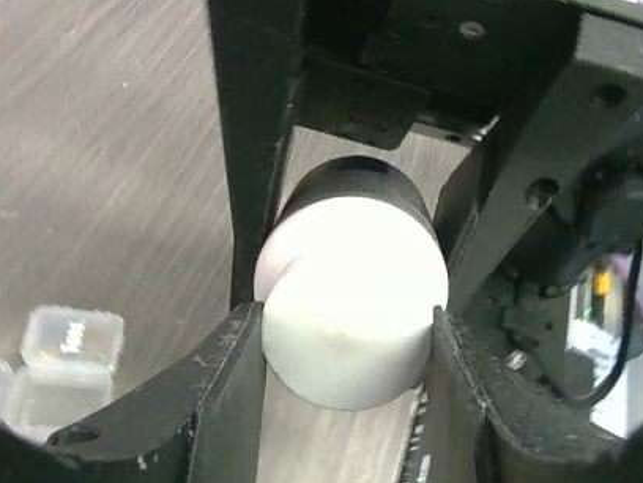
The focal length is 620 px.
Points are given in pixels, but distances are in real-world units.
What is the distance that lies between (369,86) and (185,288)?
19.2 centimetres

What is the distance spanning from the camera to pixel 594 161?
0.293 m

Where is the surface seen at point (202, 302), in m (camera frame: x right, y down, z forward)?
(-0.063, 0.032, 0.332)

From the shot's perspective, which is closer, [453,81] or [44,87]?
[453,81]

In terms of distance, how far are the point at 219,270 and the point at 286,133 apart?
198 mm

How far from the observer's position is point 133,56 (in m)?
0.417

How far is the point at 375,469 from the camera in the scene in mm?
308

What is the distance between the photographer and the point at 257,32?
13.5cm

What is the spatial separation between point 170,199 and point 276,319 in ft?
0.794

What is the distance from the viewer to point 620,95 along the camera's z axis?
0.432ft

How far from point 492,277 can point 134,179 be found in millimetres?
226

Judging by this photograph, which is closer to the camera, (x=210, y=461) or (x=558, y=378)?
(x=210, y=461)

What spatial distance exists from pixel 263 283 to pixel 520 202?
0.228 feet

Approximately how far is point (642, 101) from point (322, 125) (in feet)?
0.341

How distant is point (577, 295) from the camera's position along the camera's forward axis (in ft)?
1.366

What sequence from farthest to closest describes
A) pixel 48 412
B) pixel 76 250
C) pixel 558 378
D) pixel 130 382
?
pixel 558 378
pixel 76 250
pixel 130 382
pixel 48 412

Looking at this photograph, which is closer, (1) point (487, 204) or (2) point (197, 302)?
(1) point (487, 204)

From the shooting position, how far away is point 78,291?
31.6cm

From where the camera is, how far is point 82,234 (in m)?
0.334

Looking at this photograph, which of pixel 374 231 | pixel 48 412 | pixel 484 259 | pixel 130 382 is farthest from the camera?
pixel 130 382

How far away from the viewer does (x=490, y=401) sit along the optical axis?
8.8cm

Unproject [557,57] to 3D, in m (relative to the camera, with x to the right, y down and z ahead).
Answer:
(0.053, -0.041, 0.136)

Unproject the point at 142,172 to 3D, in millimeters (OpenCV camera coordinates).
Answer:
(-105, -40, 368)
